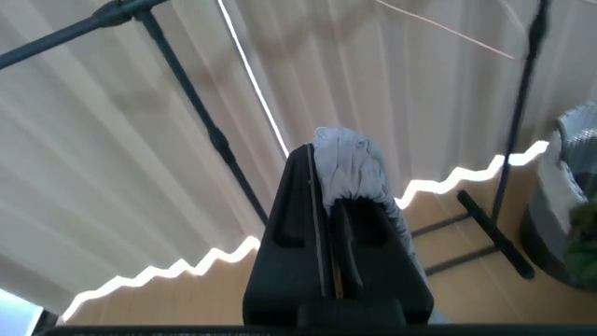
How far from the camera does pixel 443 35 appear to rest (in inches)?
35.48

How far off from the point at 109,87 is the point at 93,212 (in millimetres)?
558

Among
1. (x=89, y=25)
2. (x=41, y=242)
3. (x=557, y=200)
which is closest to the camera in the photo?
(x=89, y=25)

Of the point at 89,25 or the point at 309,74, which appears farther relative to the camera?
the point at 309,74

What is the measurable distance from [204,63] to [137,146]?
0.351 meters

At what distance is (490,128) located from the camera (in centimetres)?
117.6

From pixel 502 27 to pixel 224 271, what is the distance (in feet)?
4.576

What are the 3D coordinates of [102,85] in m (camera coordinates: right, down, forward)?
(-0.523, -0.223, 0.814)

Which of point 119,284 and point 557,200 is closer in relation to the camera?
point 557,200

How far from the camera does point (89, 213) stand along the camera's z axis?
1136mm

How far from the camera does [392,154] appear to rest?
1172mm

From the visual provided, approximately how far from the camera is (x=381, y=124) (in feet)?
3.527

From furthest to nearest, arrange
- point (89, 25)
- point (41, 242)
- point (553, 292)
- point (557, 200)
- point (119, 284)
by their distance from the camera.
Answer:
1. point (119, 284)
2. point (41, 242)
3. point (553, 292)
4. point (557, 200)
5. point (89, 25)

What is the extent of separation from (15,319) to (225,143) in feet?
4.830

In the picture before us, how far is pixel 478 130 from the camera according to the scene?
1176mm

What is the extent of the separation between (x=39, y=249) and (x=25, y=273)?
20.4 cm

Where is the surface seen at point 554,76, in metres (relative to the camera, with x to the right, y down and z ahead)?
(0.909, -0.323, 1.061)

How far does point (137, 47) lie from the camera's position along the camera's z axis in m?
0.770

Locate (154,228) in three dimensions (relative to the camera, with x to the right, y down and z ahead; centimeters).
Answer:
(-57.6, 24.5, 123.1)

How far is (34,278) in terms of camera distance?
136.1cm

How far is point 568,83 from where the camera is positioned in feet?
3.579

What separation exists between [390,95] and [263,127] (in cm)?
43.1
